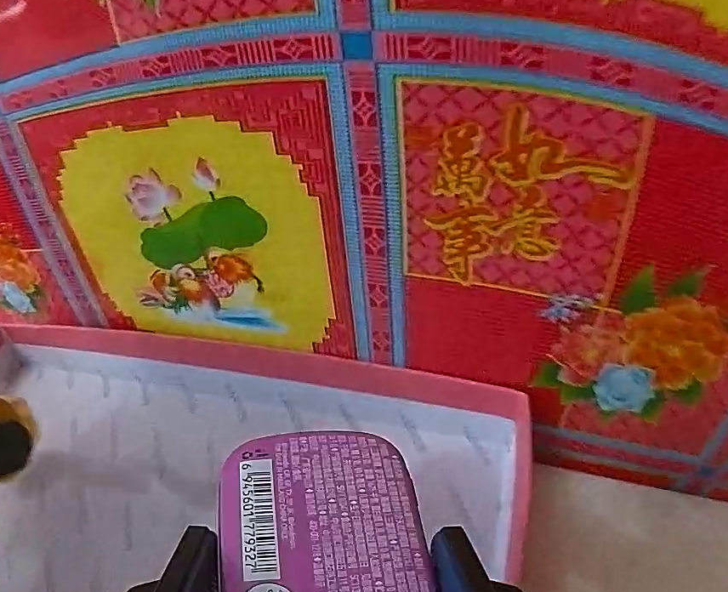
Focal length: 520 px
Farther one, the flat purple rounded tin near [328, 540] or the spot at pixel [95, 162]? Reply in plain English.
The spot at pixel [95, 162] is more distant.
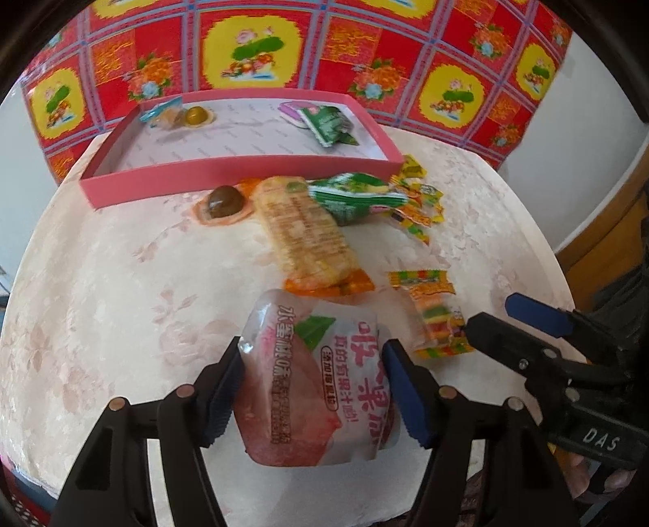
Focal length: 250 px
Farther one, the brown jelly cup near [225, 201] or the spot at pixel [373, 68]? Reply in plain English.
The spot at pixel [373, 68] is more distant.
